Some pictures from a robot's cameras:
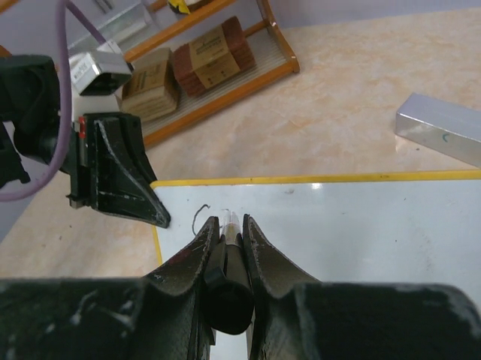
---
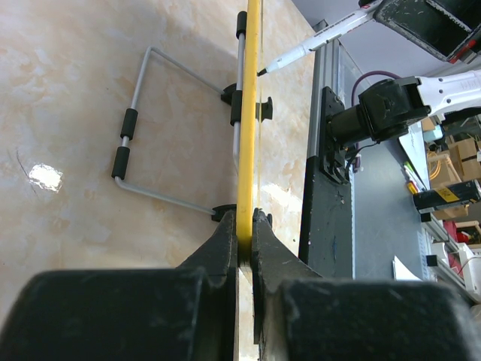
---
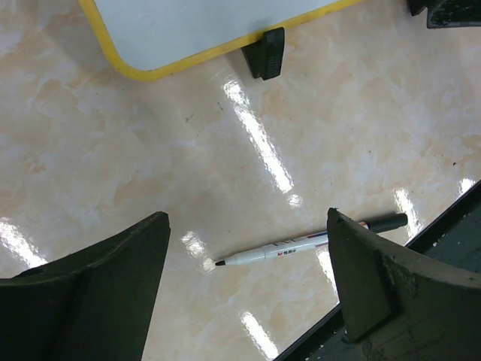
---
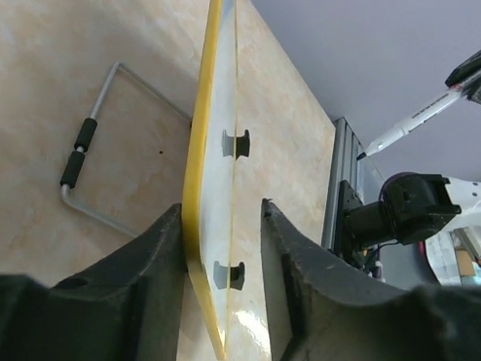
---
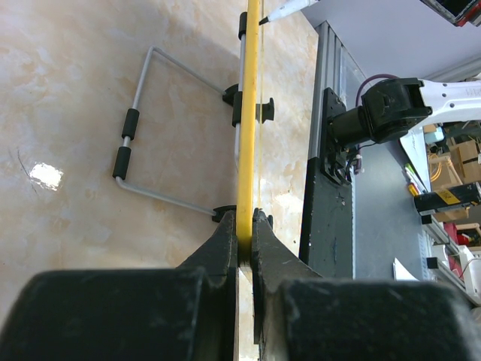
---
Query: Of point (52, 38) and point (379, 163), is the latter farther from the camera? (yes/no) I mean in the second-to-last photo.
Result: Yes
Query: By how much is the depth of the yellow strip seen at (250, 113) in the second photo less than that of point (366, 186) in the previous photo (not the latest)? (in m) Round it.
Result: 0.67m
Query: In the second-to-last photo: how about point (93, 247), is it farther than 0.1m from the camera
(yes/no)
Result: Yes
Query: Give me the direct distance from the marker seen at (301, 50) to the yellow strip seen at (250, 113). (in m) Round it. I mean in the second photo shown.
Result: 0.11m
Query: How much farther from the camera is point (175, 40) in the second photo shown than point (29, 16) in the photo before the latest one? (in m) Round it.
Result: 0.05m
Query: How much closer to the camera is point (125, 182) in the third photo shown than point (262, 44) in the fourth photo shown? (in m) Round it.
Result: 0.46m
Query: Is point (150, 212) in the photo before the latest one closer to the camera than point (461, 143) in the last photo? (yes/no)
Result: Yes
